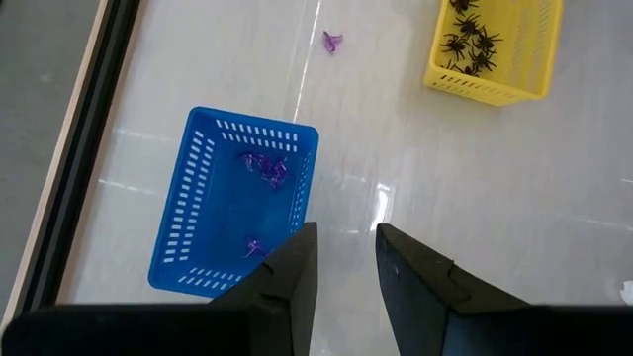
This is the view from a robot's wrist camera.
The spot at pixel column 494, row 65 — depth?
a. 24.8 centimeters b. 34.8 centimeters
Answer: b. 34.8 centimeters
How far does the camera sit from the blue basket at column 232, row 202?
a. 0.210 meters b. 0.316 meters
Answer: b. 0.316 meters
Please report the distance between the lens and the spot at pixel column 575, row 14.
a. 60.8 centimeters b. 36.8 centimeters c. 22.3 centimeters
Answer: b. 36.8 centimeters
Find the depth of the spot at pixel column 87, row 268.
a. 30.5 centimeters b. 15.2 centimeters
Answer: a. 30.5 centimeters
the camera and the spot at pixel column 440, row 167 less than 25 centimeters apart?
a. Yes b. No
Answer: b. No
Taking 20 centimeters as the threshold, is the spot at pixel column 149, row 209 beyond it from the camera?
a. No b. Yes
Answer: b. Yes
